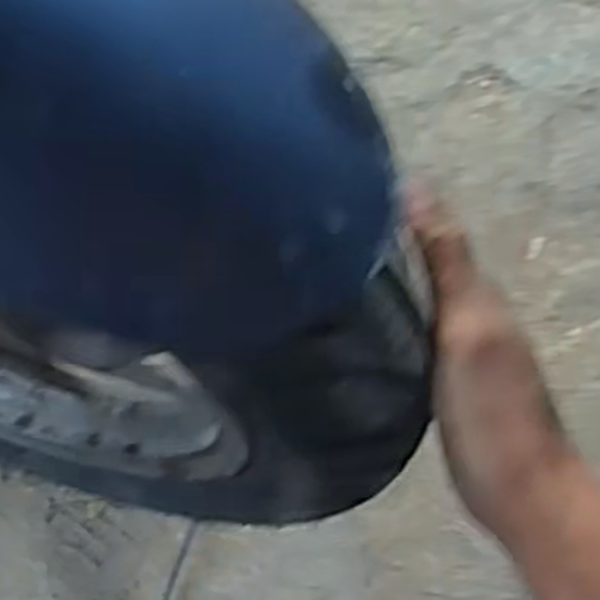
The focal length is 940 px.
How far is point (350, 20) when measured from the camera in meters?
0.832

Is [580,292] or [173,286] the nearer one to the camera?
[173,286]

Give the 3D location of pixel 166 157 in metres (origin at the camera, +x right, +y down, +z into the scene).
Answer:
(-0.033, -0.035, 0.232)

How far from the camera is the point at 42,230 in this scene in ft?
0.731

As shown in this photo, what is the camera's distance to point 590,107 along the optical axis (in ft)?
2.807

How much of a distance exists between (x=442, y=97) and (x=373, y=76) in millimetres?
61

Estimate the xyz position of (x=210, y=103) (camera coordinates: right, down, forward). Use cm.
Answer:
(-2.3, -5.0, 24.1)

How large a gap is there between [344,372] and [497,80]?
0.588m

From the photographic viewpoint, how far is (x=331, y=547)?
2.246ft

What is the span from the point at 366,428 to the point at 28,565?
398mm

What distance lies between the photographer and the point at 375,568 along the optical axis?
2.253 feet

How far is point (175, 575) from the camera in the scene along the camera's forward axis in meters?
0.658

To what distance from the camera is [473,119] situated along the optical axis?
0.834 metres

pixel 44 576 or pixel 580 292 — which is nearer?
pixel 44 576

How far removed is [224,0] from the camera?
0.248 m

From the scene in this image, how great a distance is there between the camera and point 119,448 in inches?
22.05

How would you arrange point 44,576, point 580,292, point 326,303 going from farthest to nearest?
point 580,292
point 44,576
point 326,303

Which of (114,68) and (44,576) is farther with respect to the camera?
(44,576)

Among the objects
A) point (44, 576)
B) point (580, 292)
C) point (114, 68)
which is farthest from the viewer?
point (580, 292)

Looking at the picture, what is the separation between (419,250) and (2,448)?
0.402m

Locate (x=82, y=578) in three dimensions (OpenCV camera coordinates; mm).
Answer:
(-155, 199, 652)

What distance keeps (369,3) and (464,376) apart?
0.580 meters
